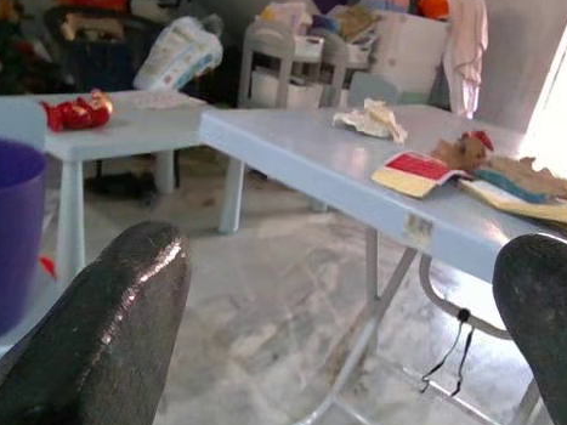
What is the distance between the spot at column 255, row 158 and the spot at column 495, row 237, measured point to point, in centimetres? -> About 33.0 cm apart.
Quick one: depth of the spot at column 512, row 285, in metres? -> Estimated at 0.092 m.
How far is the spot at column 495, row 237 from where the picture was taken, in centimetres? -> About 50.1 cm.
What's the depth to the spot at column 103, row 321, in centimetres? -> The depth is 6.7 cm.
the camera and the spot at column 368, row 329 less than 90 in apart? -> yes
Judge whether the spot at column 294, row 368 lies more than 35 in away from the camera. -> yes
